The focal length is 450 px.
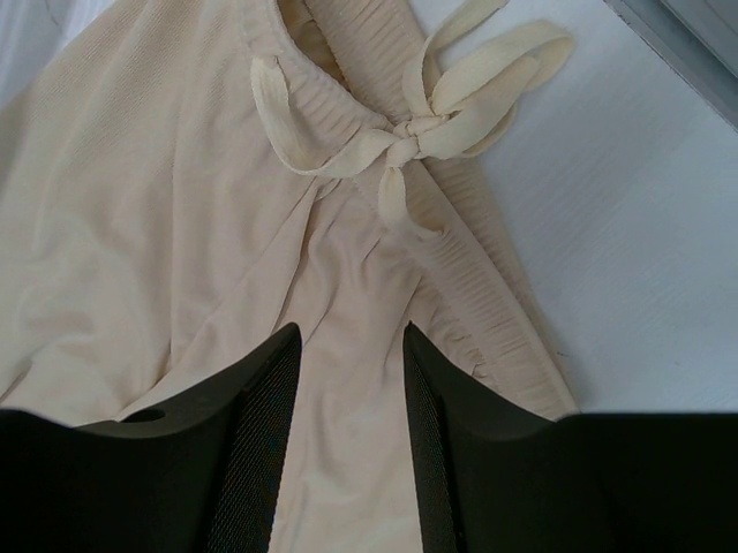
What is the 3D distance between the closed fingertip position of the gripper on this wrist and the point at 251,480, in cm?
6.7

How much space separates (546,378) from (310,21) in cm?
20.6

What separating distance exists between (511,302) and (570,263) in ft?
0.117

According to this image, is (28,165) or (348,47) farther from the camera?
(28,165)

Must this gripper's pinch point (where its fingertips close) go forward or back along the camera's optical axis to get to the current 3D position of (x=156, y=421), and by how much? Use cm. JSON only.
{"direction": "back", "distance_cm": 7.9}

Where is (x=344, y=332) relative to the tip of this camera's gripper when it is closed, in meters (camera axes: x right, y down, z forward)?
(-0.008, 0.011, 0.108)

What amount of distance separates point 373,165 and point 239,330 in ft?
0.414

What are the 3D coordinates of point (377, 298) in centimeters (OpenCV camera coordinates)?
(0.4, 0.8, 24.3)

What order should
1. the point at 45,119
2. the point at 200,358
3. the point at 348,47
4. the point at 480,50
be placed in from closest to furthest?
1. the point at 480,50
2. the point at 348,47
3. the point at 45,119
4. the point at 200,358

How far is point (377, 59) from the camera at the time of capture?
195 millimetres

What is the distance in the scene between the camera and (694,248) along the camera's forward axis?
223mm

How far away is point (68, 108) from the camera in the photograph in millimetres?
218

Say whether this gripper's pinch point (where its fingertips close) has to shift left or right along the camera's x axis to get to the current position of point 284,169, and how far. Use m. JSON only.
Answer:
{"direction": "left", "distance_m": 0.035}

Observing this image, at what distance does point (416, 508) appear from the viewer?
1.040 ft

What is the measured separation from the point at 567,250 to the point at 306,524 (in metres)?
0.269

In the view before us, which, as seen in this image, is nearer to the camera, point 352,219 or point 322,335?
point 352,219

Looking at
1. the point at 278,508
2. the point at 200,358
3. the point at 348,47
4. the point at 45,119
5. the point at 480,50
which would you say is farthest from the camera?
the point at 278,508

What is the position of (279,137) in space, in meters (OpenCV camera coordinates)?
(-0.037, -0.059, 0.183)

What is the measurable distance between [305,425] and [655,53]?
270 millimetres

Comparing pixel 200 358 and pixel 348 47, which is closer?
pixel 348 47

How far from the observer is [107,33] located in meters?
0.202

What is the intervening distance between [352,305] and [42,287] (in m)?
0.185

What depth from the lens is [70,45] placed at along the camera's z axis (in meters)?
0.205

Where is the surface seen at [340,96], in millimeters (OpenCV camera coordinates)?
(-11, -73, 176)

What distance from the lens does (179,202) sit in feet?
0.768

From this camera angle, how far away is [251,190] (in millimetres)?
228

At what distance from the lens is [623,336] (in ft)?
0.812
